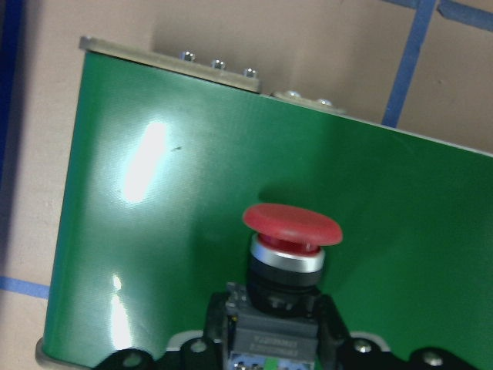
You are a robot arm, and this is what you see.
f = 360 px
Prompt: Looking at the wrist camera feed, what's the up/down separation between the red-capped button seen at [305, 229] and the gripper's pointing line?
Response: You need 4.4 centimetres up.

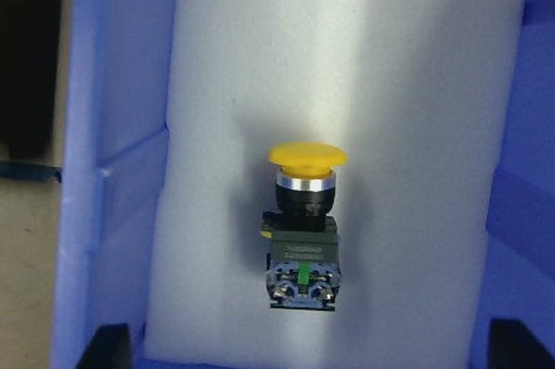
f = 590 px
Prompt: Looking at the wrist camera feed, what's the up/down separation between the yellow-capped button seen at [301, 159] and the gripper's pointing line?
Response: You need 3.0 centimetres up.

